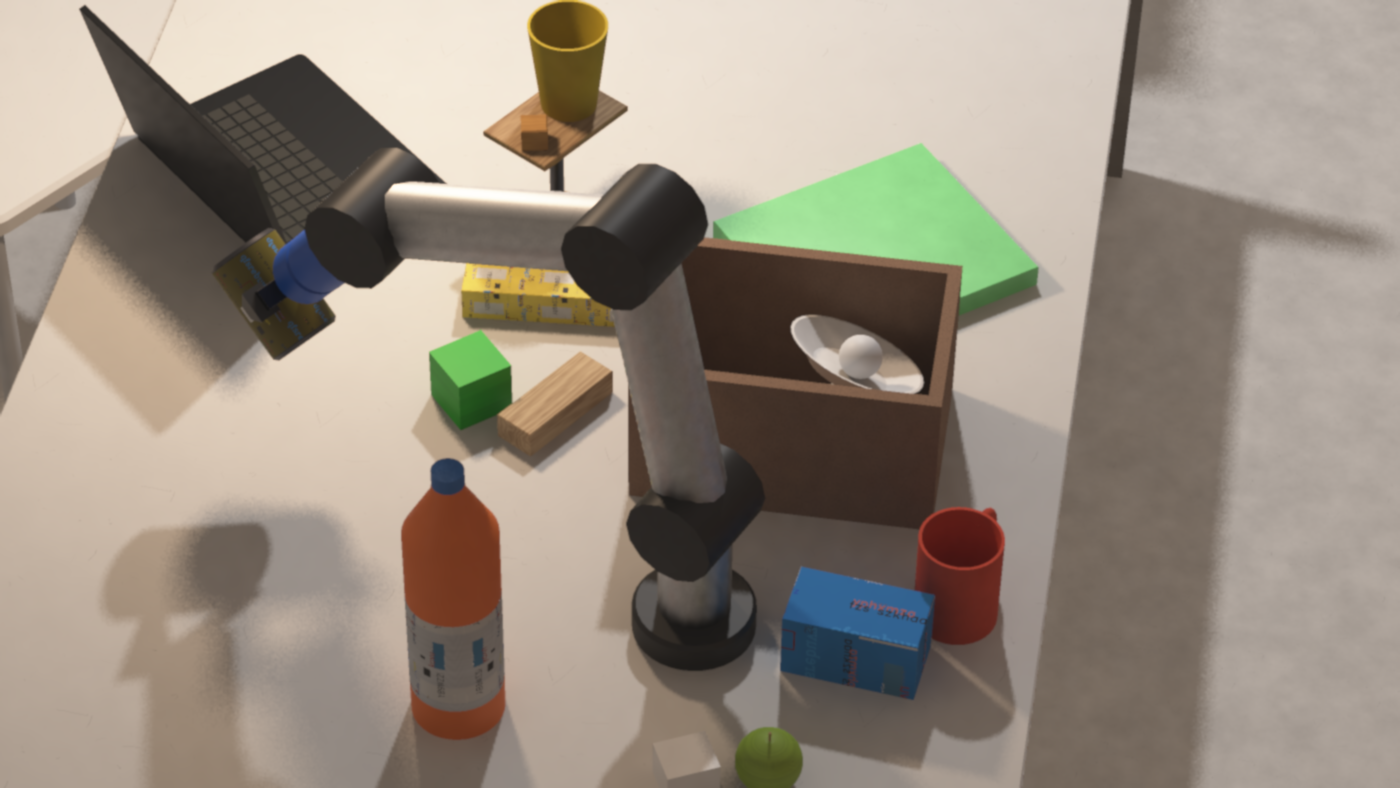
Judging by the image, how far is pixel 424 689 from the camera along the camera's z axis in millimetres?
3514

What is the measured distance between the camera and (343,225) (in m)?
3.448

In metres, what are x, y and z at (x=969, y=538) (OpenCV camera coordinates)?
(0.256, 0.137, 3.649)

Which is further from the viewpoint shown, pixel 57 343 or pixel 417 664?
pixel 57 343

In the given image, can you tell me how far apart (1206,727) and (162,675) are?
1.363m

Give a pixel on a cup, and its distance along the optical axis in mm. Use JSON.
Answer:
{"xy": [568, 57], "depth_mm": 3901}

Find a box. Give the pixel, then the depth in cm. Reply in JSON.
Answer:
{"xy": [857, 633], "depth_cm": 355.1}

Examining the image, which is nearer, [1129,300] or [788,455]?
[788,455]

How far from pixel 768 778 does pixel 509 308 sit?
69.1cm

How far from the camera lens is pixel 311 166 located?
4.102m

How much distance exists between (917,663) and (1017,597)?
17.1 cm

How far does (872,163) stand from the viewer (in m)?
4.097

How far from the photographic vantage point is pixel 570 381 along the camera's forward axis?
3.846m

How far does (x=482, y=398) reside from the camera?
3.826 metres

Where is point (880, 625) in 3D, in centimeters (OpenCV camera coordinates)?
(16.7, 21.5, 355.9)

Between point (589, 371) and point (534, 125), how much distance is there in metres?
0.269

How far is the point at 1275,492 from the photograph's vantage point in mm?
4686

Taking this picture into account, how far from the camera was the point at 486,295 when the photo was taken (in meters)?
3.931

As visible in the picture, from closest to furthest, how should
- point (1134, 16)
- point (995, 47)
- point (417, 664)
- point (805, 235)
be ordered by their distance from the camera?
point (417, 664) < point (805, 235) < point (995, 47) < point (1134, 16)
